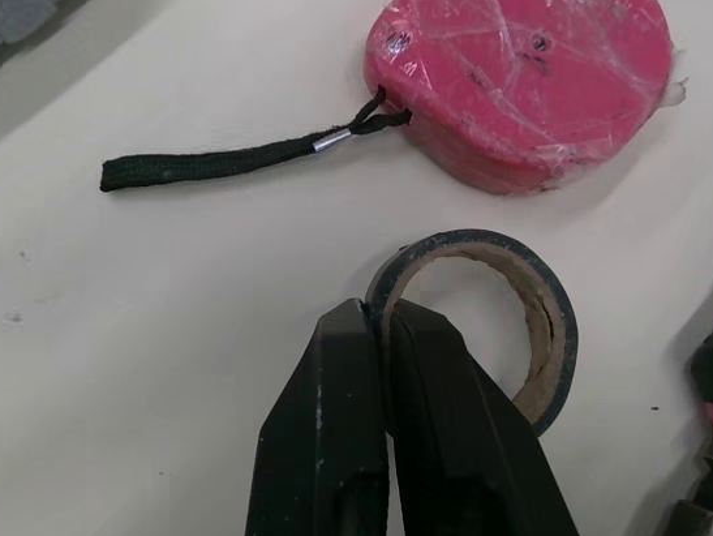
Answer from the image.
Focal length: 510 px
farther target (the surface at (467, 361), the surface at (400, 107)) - the surface at (400, 107)
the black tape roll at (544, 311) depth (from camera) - 10.4cm
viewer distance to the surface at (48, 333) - 9.8cm
